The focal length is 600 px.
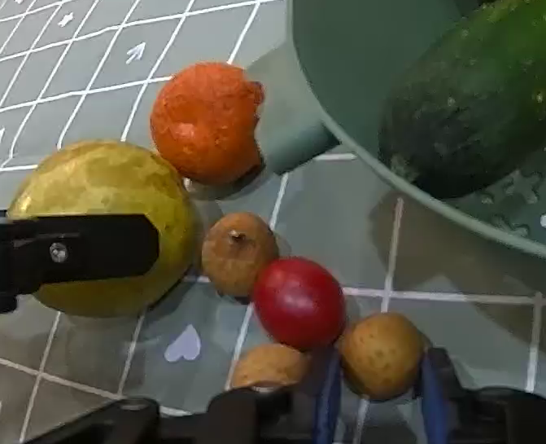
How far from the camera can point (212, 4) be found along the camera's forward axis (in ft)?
1.030

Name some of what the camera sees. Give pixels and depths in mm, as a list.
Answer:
- small brown fruit (381,354): 141 mm
- red fruit (298,303): 176 mm

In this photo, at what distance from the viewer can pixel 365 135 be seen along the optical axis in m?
0.128

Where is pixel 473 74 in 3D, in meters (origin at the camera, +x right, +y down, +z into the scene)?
(0.039, -0.029, 0.112)

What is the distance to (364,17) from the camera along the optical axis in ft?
0.563

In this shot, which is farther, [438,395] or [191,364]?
[191,364]

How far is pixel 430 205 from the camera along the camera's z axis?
10.2 cm

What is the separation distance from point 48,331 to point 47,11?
0.272 m

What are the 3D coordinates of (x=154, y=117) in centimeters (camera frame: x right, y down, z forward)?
(-4.5, -3.8, 22.3)

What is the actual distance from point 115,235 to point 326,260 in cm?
7.1

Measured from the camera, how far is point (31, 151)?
0.323 meters

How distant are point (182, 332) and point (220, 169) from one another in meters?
0.060

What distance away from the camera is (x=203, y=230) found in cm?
23.4

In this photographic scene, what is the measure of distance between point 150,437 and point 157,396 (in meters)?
0.124

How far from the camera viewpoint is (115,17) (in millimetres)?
357

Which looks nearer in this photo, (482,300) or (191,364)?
(482,300)

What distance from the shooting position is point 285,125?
0.126 metres

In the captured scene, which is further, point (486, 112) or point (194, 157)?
point (194, 157)
